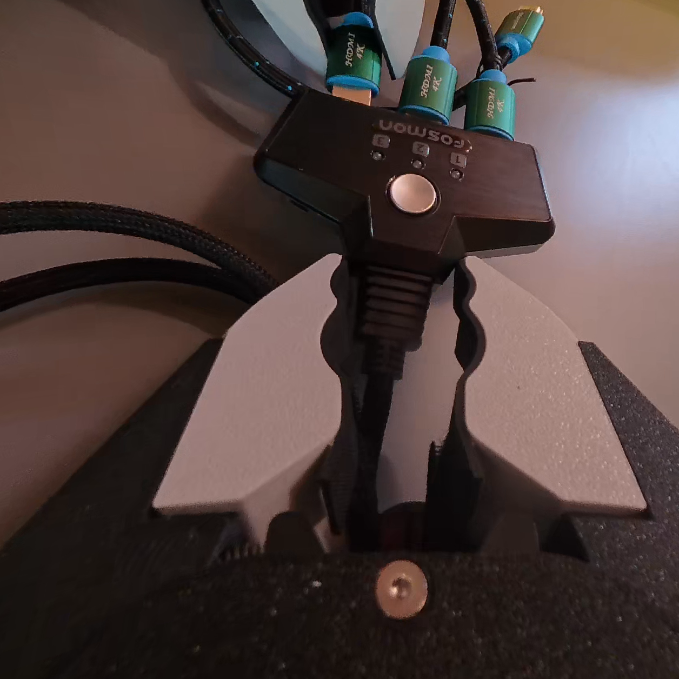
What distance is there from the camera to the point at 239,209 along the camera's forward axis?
0.166 m

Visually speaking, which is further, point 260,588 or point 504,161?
point 504,161

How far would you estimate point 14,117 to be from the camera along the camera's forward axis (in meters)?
0.164

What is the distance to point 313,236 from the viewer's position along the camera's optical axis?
0.167 metres

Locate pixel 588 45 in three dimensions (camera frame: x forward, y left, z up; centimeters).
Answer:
(22.4, -15.1, 17.9)

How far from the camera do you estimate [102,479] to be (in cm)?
7.5

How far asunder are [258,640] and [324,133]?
129mm

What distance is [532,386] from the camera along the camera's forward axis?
8.0cm

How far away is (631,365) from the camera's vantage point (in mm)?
170

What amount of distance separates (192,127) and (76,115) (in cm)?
3.8

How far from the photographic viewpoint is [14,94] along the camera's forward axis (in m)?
0.166

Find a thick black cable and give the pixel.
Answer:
(59, 217)

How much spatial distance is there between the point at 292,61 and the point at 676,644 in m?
0.220

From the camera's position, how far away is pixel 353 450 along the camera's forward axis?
3.39 inches

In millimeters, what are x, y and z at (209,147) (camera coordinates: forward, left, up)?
(171, 49, 76)

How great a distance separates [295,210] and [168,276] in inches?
2.02
